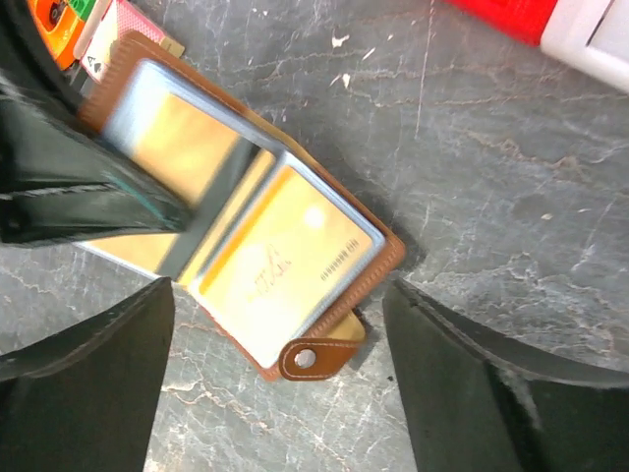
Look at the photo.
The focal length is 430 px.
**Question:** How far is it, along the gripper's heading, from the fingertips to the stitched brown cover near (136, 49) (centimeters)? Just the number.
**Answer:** 8.0

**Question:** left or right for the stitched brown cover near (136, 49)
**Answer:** left

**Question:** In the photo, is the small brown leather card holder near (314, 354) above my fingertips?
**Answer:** No.

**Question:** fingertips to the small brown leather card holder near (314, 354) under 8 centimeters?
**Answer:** Yes.

